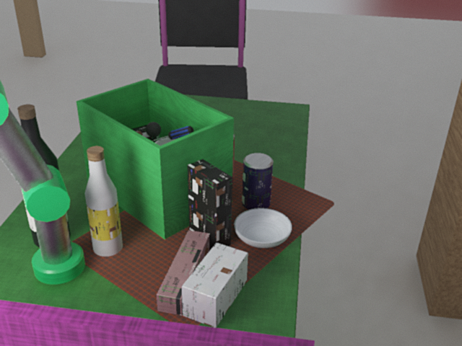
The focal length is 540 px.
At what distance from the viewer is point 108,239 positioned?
1.07m

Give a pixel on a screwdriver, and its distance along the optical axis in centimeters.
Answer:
[178, 133], 114.3 centimeters

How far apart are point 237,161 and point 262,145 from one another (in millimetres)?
110

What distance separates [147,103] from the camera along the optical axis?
1344 millimetres

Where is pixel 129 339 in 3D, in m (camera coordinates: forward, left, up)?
(0.582, 0.110, -0.181)

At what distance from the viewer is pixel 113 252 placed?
109.3 centimetres

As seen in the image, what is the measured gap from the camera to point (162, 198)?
1.09 metres

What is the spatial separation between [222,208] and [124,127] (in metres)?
0.26

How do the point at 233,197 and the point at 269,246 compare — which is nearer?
the point at 269,246

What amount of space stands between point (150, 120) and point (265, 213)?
404mm

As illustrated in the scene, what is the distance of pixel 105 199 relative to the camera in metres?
1.02

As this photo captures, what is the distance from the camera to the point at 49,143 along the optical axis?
9.705 ft

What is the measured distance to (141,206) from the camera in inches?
45.82

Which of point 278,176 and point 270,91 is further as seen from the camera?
point 270,91

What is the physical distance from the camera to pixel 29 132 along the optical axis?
99.4 cm

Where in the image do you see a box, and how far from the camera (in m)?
(210, 202), 1.056 m

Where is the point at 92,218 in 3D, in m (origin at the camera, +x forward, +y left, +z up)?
(1.047, 0.269, -0.089)

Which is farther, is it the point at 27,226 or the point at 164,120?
the point at 164,120

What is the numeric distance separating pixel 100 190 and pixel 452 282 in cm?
132.9
